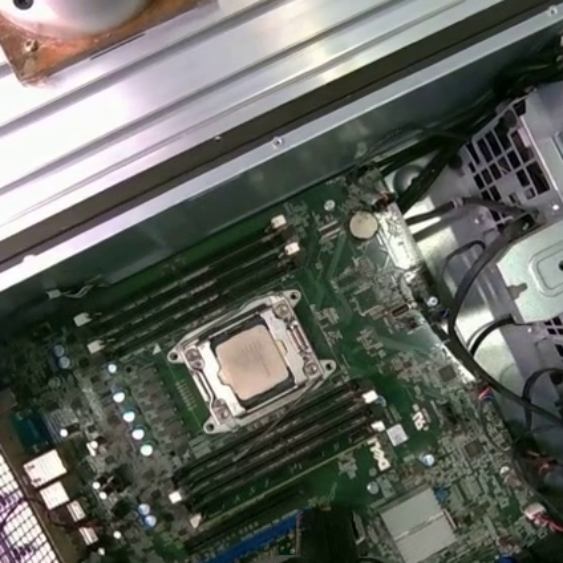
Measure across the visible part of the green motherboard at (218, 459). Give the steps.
True size ≈ 28.4 cm
Endpoints: (77, 524), (448, 354)
Size in pixels = √((448 - 77)² + (524 - 354)²) = 408 px
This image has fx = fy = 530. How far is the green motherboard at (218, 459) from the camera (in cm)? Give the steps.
Depth = focal length · true size / size in pixels = 530 · 28.4 / 408 = 36.9 cm
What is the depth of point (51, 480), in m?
0.339
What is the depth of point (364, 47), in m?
0.400
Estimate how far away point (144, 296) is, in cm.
36.9
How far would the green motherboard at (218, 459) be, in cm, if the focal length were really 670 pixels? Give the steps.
Depth = focal length · true size / size in pixels = 670 · 28.4 / 408 = 46.6 cm
